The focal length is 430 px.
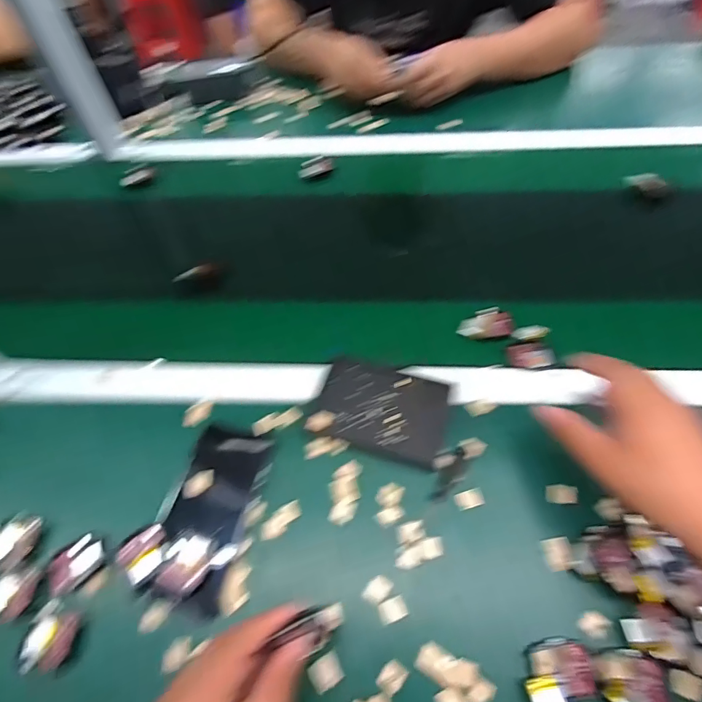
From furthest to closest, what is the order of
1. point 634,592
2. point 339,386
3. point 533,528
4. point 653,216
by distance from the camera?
point 653,216, point 339,386, point 533,528, point 634,592

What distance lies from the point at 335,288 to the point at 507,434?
54.9 centimetres

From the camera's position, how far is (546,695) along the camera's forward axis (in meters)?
0.31

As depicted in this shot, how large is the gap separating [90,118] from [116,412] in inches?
18.74

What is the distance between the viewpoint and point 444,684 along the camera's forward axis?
0.33 m

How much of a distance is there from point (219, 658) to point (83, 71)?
795 mm

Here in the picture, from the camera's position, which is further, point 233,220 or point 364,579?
point 233,220

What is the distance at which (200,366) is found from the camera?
523 mm

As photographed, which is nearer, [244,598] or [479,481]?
[244,598]

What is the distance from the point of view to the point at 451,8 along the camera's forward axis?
0.85m

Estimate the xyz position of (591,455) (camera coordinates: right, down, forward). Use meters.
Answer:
(0.191, 0.083, 0.341)

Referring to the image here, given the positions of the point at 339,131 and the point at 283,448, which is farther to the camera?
the point at 339,131

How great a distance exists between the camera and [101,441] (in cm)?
55.7

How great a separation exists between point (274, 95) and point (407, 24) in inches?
12.45

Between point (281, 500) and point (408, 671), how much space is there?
0.17 metres

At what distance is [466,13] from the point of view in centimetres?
86.7

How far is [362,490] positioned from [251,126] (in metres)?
0.68

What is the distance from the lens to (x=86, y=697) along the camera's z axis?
350mm

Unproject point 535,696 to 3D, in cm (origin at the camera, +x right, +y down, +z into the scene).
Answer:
(13.5, 25.3, 31.3)

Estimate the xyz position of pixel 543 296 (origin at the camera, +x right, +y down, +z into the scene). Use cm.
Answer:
(39.9, -11.3, 88.7)

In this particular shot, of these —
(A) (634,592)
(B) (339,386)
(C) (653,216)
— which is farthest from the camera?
(C) (653,216)

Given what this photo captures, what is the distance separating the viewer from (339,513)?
15.74 inches

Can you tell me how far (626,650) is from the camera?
326 millimetres
